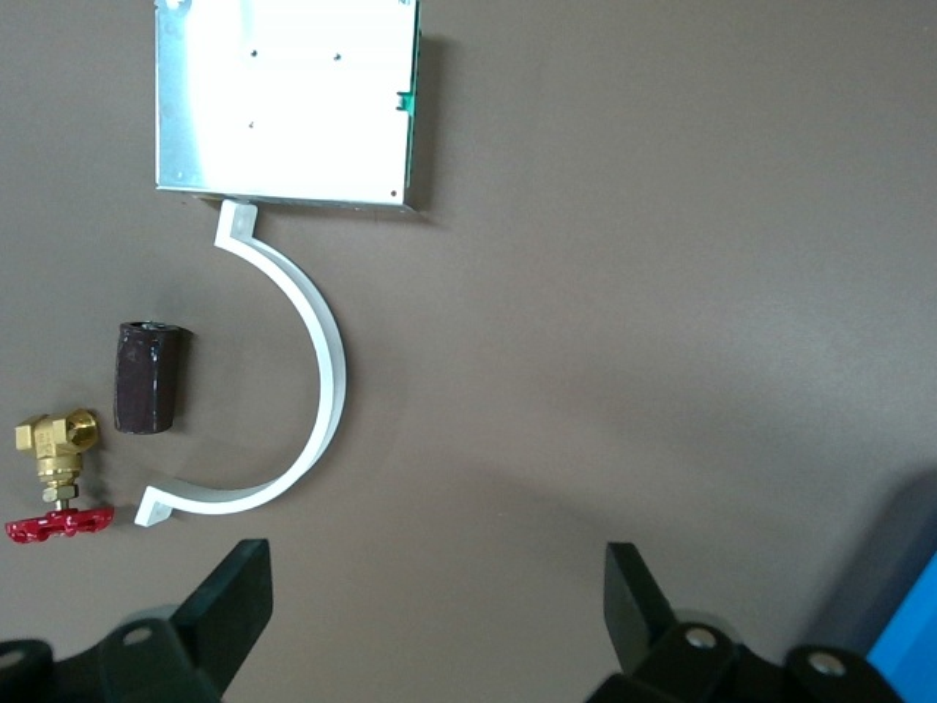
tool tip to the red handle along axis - 155 mm
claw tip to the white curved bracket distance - 234 mm
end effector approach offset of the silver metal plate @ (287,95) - 125 mm
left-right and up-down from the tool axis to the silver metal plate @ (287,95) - left: 80 mm, up: 179 mm
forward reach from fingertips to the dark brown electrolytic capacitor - 157 mm
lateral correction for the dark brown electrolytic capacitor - left
